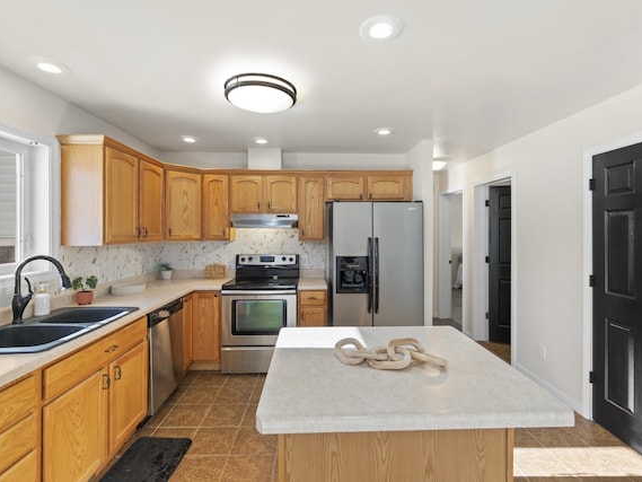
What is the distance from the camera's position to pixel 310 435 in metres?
1.10

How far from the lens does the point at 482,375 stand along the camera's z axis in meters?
1.25

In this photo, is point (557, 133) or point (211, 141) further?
point (211, 141)

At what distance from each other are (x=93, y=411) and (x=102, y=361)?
26cm

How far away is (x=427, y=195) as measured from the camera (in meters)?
3.51

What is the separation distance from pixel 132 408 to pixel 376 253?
2.32 metres

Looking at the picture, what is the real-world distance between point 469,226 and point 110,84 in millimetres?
4121

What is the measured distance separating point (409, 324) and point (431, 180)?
1543 millimetres

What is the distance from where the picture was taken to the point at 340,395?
1.10m

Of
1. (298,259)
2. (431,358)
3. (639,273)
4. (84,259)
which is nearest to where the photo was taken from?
(431,358)

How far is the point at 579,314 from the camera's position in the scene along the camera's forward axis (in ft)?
8.60

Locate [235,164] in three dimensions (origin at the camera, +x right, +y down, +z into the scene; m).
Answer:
(-1.07, -0.96, 4.14)

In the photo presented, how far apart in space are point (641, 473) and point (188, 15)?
138 inches

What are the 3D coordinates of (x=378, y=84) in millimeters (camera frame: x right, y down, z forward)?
(379, -1031, 2170)

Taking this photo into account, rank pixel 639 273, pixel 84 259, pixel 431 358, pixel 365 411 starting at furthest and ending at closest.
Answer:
pixel 84 259
pixel 639 273
pixel 431 358
pixel 365 411

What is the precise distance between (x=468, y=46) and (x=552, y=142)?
1735 millimetres

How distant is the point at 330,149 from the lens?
155 inches

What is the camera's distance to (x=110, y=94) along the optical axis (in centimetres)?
235

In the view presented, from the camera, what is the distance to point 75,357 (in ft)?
5.54

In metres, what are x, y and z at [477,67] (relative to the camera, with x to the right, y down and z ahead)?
(0.92, -1.02, 1.93)

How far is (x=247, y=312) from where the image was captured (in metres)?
3.36

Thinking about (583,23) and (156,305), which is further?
(156,305)

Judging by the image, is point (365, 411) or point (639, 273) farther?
point (639, 273)
